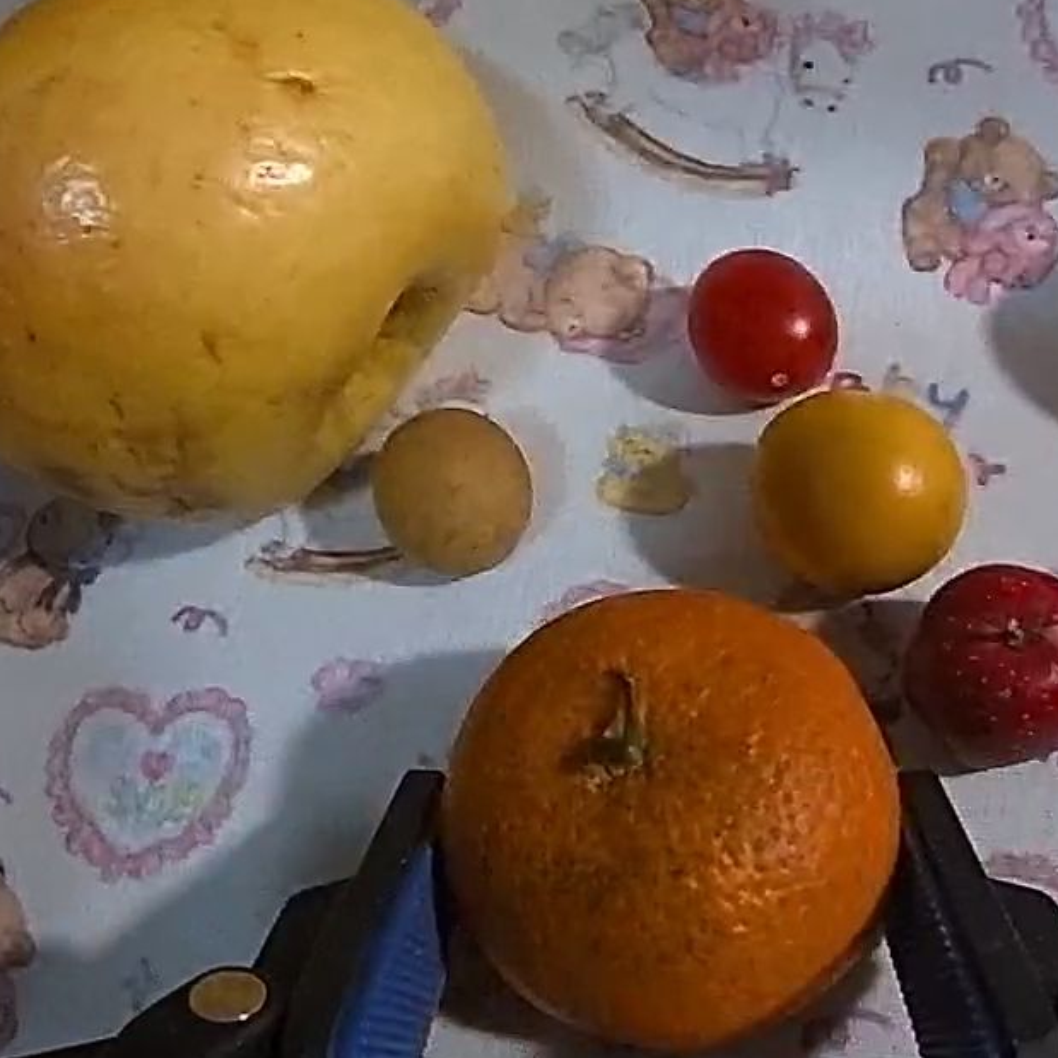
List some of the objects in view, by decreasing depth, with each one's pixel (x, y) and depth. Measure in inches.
red cherry tomato: [761, 325]; 6.3 in
brown longan: [452, 489]; 5.7 in
yellow cherry tomato: [857, 491]; 5.2 in

